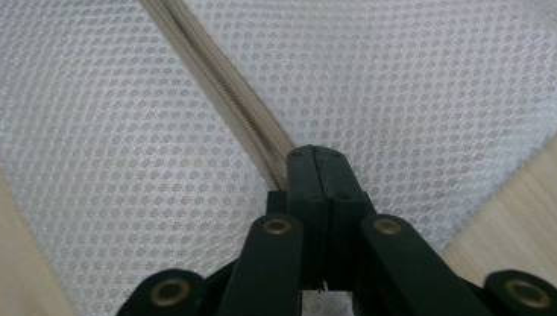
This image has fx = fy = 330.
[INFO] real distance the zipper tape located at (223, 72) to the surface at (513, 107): 10.6 cm
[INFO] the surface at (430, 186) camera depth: 11.1 cm
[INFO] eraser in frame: no
